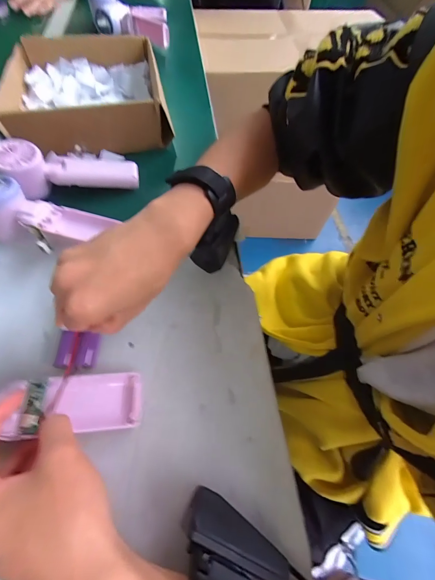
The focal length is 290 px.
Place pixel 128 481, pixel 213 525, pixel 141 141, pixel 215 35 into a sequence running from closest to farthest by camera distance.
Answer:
pixel 213 525 → pixel 128 481 → pixel 141 141 → pixel 215 35

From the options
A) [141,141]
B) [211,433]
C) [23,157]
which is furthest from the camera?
[141,141]

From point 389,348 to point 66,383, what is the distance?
0.297 metres

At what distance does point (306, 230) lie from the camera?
4.036 ft

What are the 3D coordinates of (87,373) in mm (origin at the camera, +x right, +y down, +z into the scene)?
(-113, 71, 255)

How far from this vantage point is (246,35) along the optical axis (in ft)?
2.541

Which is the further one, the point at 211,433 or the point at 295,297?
the point at 295,297

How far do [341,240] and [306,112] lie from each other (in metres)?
1.107

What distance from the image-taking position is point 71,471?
7.15 inches

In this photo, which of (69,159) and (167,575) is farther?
(69,159)

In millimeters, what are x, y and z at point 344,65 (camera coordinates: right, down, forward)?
(108, -192, 230)

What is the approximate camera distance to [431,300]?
20.3 centimetres

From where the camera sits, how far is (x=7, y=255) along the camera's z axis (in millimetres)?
314

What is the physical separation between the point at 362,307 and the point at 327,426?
162 millimetres

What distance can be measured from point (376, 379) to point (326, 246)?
108.4 centimetres

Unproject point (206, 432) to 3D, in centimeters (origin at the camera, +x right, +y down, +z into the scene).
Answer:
(-1.0, 12.0, 25.7)

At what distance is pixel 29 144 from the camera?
328 mm

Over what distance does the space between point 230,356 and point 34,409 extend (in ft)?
0.547

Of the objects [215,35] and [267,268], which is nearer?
[267,268]

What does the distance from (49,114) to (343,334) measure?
475 mm

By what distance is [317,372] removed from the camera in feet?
1.309

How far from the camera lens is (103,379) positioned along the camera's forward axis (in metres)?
0.255

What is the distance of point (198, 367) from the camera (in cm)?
27.6
